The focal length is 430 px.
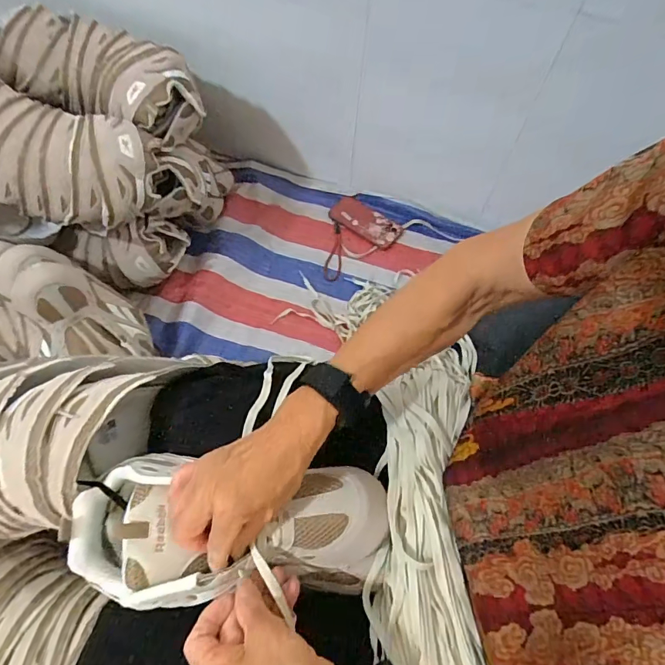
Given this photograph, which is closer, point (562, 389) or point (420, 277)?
point (562, 389)

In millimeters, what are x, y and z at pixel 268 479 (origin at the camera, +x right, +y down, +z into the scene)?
(-46, 106, 317)

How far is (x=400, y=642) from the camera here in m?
0.329

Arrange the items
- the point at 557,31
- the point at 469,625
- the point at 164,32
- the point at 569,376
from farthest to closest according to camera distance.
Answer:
the point at 164,32
the point at 557,31
the point at 469,625
the point at 569,376

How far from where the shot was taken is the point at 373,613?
14.40 inches

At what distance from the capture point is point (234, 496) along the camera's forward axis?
1.006 feet

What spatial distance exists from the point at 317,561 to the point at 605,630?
0.217 metres

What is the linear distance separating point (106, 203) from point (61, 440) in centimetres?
39.8

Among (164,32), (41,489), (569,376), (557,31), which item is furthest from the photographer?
(164,32)

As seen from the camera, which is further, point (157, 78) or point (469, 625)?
point (157, 78)

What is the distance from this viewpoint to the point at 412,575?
34.2 cm

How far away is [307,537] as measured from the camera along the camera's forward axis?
359mm

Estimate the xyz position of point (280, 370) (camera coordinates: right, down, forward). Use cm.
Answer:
(-6.6, 4.8, 54.7)

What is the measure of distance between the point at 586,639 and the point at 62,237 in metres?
0.825

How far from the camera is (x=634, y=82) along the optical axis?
72.0 cm

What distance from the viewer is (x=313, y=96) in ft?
3.182

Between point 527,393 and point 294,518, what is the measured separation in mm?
208

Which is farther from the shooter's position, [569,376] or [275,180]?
[275,180]

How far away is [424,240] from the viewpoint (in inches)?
36.92

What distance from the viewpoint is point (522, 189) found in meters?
0.897

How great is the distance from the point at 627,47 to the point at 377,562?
0.811m

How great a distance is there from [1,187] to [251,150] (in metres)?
0.495

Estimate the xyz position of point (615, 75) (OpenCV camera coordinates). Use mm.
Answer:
(466, -424, 703)
